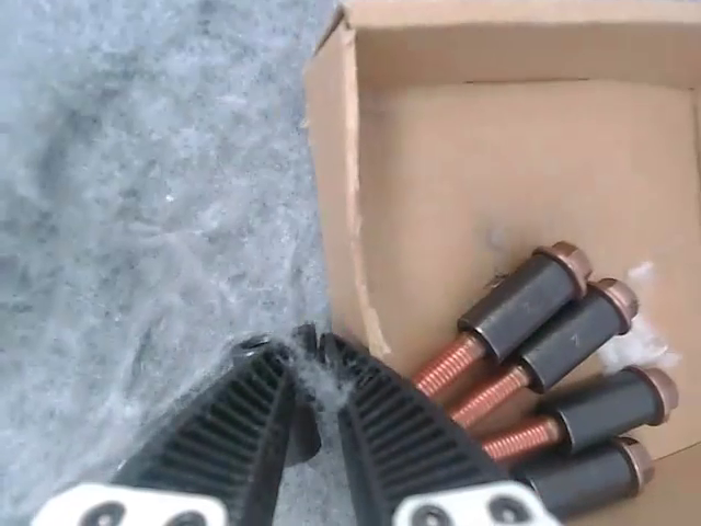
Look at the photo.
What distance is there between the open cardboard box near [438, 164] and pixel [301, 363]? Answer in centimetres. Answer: 8.5 cm
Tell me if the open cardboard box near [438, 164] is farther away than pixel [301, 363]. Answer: Yes
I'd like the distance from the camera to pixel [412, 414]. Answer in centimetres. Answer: 10.0 cm
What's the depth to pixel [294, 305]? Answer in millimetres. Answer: 152 mm
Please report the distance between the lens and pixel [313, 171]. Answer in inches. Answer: 6.1 in
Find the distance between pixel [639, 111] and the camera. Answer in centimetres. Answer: 18.8 cm
